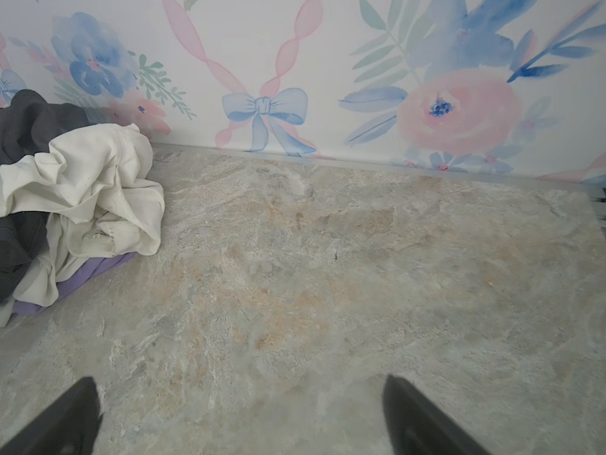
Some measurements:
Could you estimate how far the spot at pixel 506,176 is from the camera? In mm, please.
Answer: Approximately 514 mm
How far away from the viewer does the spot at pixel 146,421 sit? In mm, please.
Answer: Approximately 305 mm
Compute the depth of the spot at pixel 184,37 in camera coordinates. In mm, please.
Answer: Approximately 410 mm
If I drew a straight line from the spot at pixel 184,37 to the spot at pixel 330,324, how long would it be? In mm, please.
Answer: Approximately 422 mm
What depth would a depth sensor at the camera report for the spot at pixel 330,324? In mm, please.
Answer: Approximately 373 mm
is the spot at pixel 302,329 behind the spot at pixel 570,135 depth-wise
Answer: No
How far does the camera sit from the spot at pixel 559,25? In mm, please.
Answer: Approximately 372 mm
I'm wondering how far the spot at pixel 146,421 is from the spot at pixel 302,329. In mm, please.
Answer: Approximately 198 mm
